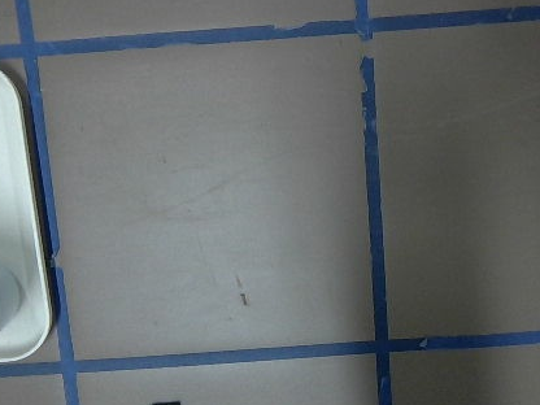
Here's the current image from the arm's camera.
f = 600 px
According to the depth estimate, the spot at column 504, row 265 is 44.1 cm from the camera.
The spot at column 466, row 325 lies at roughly 45.0 cm from the camera.
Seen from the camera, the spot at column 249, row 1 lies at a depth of 42.7 cm.
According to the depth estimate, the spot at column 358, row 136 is 43.6 cm from the camera.
